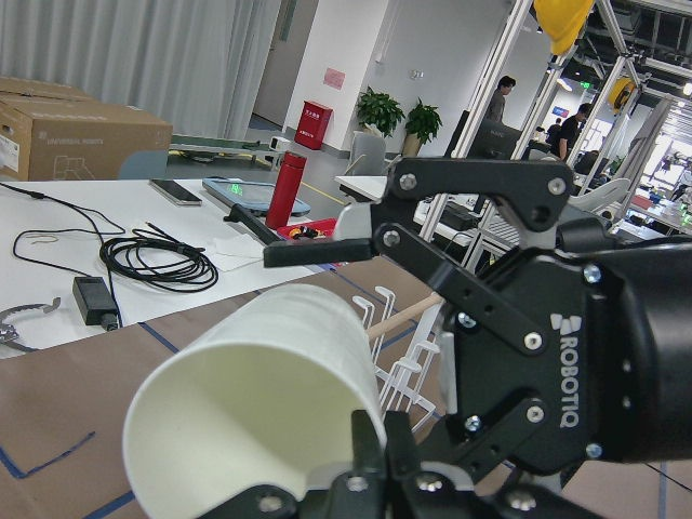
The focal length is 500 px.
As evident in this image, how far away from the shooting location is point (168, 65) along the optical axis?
12.725ft

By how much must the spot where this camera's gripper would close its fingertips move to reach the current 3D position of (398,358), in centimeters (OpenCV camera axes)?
(7.3, 11.0, 70.5)

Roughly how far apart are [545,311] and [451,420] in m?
0.05

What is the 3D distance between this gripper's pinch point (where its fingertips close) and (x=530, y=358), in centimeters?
5.5

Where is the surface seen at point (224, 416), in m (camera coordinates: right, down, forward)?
(-0.046, 0.058, 0.187)

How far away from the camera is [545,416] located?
169mm

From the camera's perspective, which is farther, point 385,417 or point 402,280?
point 402,280

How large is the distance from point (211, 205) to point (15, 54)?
2.53 meters

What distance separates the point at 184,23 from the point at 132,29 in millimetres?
439

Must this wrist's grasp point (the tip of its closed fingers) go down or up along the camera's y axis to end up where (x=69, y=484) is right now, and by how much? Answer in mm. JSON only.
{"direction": "down", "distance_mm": 150}

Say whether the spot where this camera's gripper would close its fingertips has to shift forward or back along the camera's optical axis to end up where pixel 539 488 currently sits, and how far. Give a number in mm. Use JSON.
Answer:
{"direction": "back", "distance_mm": 52}

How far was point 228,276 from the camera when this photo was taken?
1094 mm

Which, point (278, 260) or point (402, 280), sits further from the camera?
point (402, 280)

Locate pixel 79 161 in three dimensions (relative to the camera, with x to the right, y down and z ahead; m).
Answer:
(-1.478, -0.549, 2.751)

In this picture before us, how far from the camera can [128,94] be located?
3.73 m

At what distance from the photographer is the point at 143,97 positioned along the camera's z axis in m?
3.84

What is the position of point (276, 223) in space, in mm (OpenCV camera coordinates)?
(-206, -109, 1423)

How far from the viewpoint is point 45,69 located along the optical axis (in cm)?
319.9

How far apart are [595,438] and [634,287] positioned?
2.18 inches

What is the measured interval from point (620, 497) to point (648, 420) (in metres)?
0.71

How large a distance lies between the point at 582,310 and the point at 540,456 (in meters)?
0.05

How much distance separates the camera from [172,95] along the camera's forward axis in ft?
13.21

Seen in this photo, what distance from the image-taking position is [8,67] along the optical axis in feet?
9.92

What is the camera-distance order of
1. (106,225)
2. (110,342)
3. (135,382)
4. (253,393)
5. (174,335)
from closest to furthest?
(253,393) → (135,382) → (110,342) → (174,335) → (106,225)

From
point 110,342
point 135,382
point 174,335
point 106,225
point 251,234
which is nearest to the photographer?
point 135,382

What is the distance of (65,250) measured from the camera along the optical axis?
96.9 cm

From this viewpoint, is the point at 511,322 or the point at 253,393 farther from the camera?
the point at 253,393
